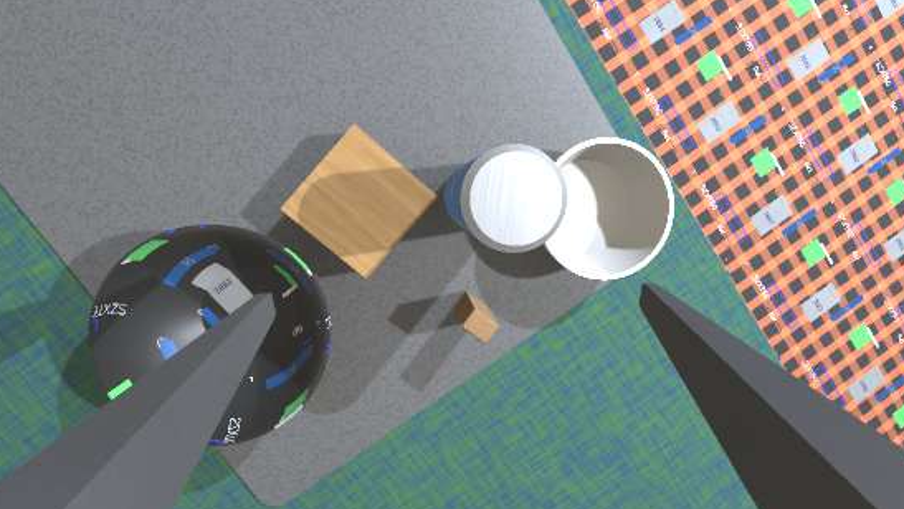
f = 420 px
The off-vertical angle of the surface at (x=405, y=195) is 90°.
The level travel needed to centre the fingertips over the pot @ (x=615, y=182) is 12.4 centimeters.
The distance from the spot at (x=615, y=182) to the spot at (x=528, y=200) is 16.5 centimeters.
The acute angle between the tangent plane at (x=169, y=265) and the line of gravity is 34°.
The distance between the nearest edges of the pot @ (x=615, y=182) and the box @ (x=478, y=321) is 6.1 centimeters.
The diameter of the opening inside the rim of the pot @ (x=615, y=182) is 9.3 centimeters.
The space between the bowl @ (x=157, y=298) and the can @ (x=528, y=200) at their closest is 9.7 centimeters.
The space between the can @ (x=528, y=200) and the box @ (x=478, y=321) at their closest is 5.0 centimeters.
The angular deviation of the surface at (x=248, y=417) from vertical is 23°.
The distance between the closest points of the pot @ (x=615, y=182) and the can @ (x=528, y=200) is 1.0 centimeters.
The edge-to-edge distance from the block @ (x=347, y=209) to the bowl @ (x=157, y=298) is 1.6 centimeters.
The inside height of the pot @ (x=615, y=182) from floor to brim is 4.0 centimeters.
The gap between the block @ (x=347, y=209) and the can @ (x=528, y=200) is 0.6 centimeters.
